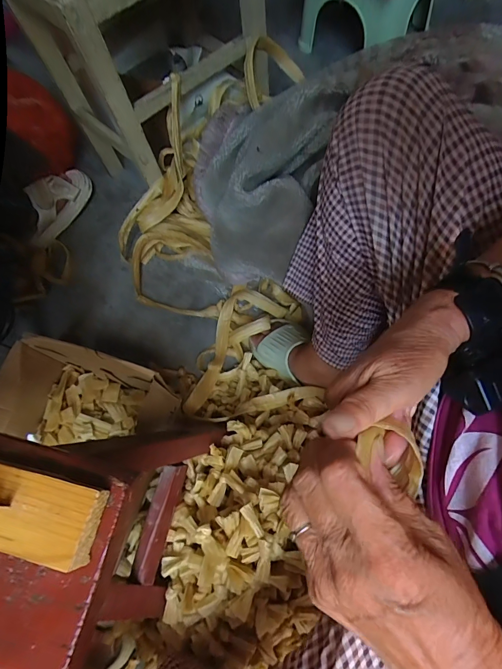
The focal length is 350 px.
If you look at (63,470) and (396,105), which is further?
(396,105)

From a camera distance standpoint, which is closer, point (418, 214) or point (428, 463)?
point (428, 463)

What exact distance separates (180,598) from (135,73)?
33.69 inches

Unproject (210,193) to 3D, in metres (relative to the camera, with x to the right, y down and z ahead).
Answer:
(-0.076, -0.269, 0.675)

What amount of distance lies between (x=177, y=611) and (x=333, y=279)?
0.440 meters

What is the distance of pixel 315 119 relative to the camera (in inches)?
22.82

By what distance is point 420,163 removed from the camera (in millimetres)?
309

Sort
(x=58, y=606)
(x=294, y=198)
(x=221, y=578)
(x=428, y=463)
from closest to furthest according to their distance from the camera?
(x=58, y=606), (x=428, y=463), (x=221, y=578), (x=294, y=198)

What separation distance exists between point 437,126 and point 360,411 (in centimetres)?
26.9

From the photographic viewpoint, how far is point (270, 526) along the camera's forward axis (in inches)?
15.82

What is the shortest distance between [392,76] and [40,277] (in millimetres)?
768

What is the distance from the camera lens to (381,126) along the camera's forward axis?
1.049 ft

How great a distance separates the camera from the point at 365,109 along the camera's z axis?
0.327 m

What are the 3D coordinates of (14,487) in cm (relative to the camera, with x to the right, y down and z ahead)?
(-14.8, 9.6, 22.3)

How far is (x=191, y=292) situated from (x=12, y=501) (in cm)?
57.6

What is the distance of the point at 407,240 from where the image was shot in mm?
326

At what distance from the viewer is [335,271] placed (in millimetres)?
431

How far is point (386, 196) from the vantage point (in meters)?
0.332

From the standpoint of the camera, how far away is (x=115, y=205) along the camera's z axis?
0.879 metres

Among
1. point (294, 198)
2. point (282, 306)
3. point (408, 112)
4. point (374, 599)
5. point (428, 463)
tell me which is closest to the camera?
point (374, 599)

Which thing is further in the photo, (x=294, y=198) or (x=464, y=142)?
(x=294, y=198)

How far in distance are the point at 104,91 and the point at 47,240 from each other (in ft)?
1.277

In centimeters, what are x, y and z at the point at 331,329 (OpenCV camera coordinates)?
(11.0, -0.7, 48.2)
